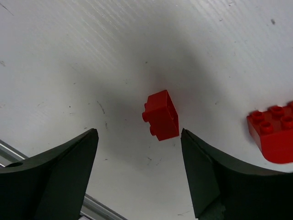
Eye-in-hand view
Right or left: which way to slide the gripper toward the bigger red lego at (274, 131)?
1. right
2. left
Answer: 1. right
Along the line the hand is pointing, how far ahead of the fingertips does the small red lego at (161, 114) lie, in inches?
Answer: 0.3 inches.
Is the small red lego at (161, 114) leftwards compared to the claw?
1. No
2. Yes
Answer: 1. No
